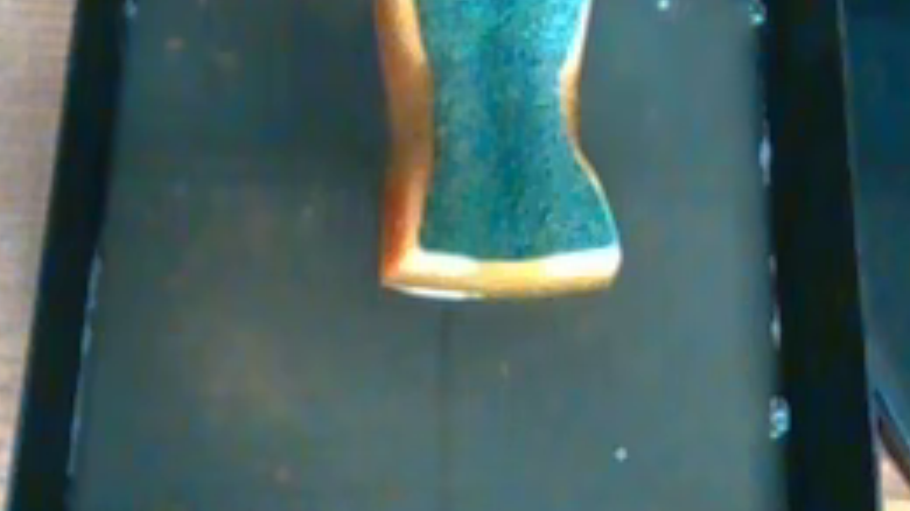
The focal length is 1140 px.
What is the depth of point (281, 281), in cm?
28.0
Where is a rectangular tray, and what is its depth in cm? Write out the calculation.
Location: (355, 474)
Endpoints: (60, 127), (844, 145)
Apparent span = √((844 - 60)² + (145 - 127)²) = 784 px
Physical span ≈ 19.2 cm
Depth = focal length · physical span / apparent span = 1140 · 19.2 / 784 = 27.9 cm
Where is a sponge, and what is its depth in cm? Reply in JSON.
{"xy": [495, 201], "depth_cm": 26.7}
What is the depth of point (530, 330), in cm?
28.7
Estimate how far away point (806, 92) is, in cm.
29.9
